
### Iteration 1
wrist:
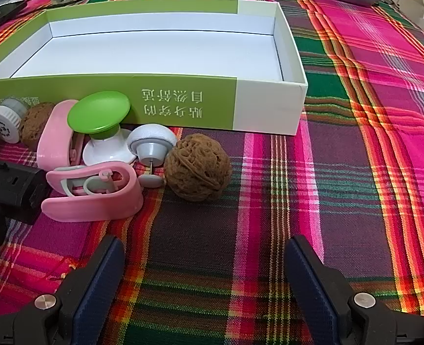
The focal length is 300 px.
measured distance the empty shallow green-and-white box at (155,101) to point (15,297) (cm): 12.3

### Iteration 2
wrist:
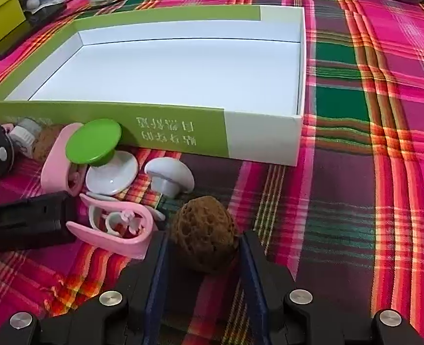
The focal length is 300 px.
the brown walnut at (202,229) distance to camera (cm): 11.6

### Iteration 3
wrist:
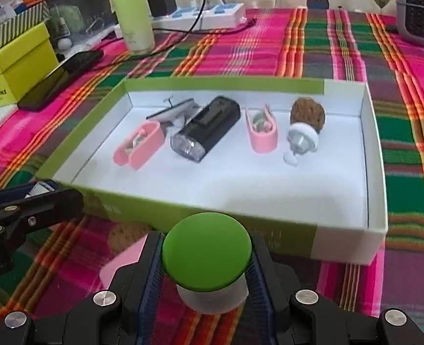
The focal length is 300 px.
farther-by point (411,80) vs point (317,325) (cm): 20.6
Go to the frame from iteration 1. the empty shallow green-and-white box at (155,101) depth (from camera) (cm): 16.0
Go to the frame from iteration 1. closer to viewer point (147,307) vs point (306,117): point (147,307)
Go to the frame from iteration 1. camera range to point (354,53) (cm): 25.4
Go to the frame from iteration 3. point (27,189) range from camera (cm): 16.3
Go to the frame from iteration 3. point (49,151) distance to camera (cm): 29.4
